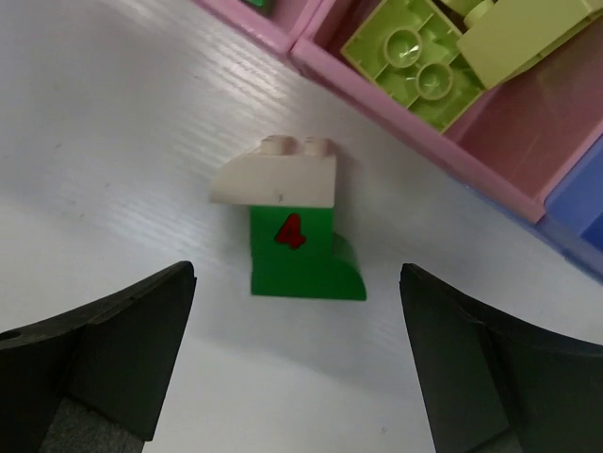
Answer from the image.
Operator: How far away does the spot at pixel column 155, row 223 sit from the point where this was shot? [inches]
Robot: 6.8 in
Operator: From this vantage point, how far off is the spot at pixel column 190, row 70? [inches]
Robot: 6.0 in
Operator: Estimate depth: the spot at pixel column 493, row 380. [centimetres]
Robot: 7.4 cm
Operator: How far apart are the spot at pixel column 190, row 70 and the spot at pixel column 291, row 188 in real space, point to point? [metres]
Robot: 0.068 m
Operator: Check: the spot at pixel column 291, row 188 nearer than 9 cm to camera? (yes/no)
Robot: no
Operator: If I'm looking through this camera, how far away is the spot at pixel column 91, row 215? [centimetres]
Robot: 17.3 cm
